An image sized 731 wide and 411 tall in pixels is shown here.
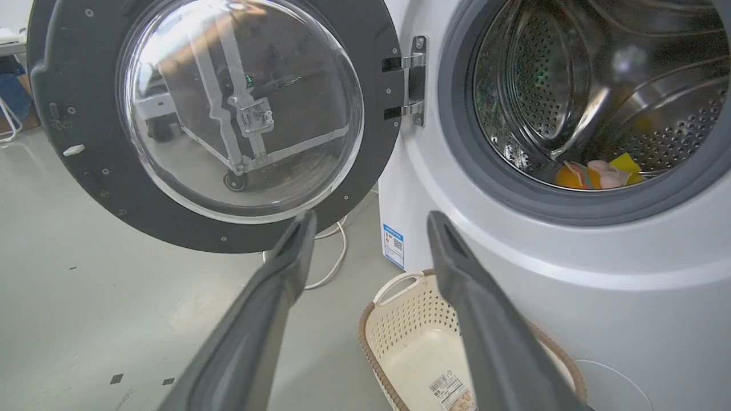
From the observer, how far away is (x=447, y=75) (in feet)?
1.389

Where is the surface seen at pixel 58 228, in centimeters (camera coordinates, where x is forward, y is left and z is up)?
(104.9, 121.2, -10.0)

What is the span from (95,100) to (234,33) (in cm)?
17.8

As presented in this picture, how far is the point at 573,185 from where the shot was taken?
0.511 metres

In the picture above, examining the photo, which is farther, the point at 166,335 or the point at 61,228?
the point at 61,228

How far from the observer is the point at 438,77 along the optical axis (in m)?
0.437

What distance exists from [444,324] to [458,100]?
45.1 centimetres

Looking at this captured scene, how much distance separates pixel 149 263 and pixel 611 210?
1146 millimetres

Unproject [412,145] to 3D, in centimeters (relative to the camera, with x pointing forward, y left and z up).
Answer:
(53.5, -9.2, 11.1)

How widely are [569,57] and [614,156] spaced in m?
0.241

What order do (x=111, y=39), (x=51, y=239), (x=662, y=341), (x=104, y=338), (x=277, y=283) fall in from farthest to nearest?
(x=51, y=239), (x=104, y=338), (x=662, y=341), (x=111, y=39), (x=277, y=283)

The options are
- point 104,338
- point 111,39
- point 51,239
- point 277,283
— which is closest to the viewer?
point 277,283

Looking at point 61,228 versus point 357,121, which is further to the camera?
point 61,228

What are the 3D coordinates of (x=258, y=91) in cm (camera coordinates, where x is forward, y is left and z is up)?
(32.0, 12.1, 12.9)

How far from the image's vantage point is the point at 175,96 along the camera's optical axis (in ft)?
1.004

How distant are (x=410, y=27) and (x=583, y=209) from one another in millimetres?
365

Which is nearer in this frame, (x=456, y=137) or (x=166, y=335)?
(x=456, y=137)

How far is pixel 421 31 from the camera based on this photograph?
1.412 feet

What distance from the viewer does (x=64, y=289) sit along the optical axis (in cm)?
80.3

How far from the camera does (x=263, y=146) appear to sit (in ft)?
1.148

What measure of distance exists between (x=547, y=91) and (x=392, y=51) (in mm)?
463

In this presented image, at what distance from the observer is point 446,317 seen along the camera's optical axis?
58.9 cm

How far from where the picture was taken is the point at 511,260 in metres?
0.447
